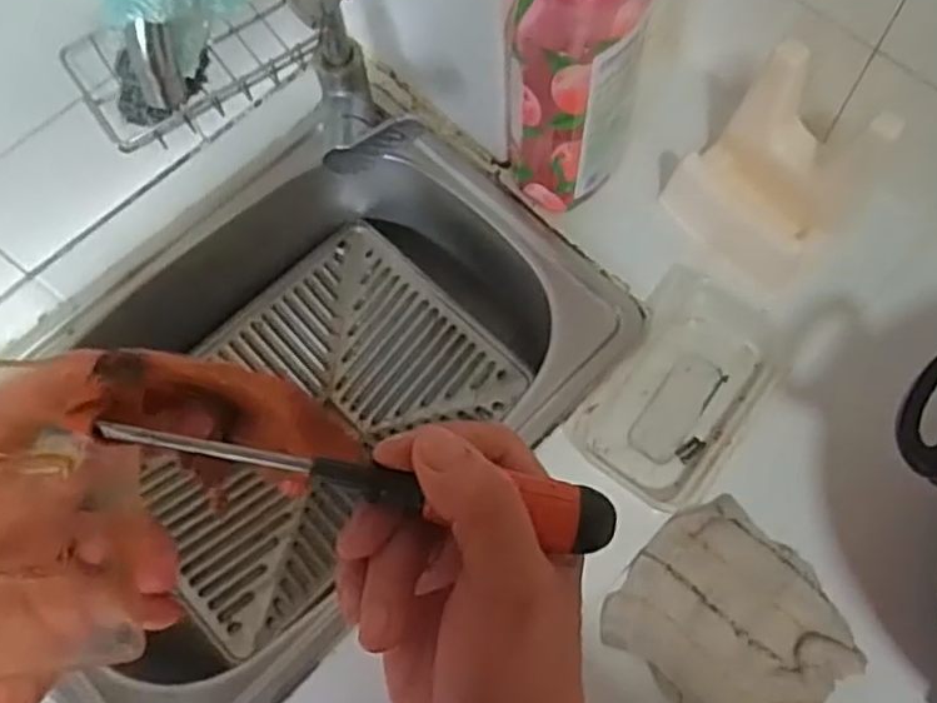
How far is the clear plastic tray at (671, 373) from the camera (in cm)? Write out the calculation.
Edges: (743, 300), (623, 486)
Actual size: about 18.4 cm
Apparent size = sqrt((743 - 623)^2 + (486 - 300)^2) = 221 px
Focal length: about 800 px
Distance from the camera = focal length * actual size / apparent size = 800 * 18.4 / 221 = 66.6 cm
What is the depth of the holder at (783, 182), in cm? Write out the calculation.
Edges: (887, 114), (750, 284)
Actual size: about 18.1 cm
Apparent size = sqrt((887 - 750)^2 + (284 - 114)^2) = 218 px
Distance from the camera = focal length * actual size / apparent size = 800 * 18.1 / 218 = 66.4 cm
